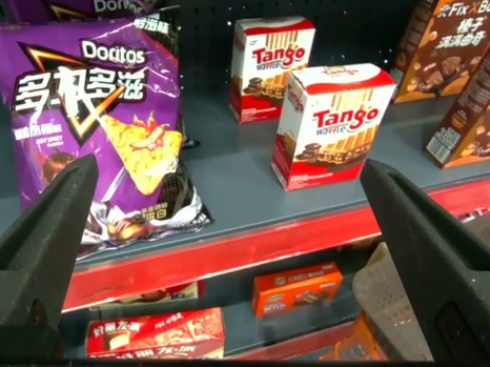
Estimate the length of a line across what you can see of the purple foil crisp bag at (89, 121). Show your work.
True size ≈ 21.7 cm
Opposite edges: (72, 22), (112, 247)
Size in the image = √((112 − 72)² + (247 − 22)²) = 229 px
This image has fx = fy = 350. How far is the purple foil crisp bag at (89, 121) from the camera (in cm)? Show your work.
Depth = focal length × true size ÷ size in the image = 350 × 21.7 ÷ 229 = 33.2 cm
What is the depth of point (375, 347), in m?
0.435
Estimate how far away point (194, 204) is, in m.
0.356
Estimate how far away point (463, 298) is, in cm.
7.4
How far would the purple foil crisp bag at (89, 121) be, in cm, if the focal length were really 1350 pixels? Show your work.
Depth = focal length × true size ÷ size in the image = 1350 × 21.7 ÷ 229 = 127.9 cm
